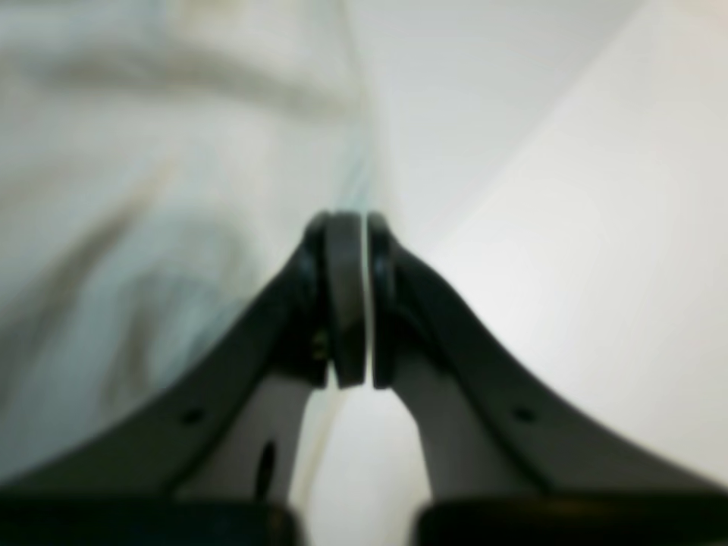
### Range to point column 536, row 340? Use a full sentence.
The z-distance from the camera to point column 536, row 340 is 20.3 centimeters.

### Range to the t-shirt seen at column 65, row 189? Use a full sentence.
The z-distance from the camera to the t-shirt seen at column 65, row 189 is 14.7 centimeters.

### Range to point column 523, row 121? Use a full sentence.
The z-distance from the camera to point column 523, row 121 is 21.0 centimeters.

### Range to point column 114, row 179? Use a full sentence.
The z-distance from the camera to point column 114, row 179 is 15.2 centimeters.

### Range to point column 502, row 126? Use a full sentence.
The z-distance from the camera to point column 502, row 126 is 20.6 centimeters.

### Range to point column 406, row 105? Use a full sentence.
The z-distance from the camera to point column 406, row 105 is 19.1 centimeters.

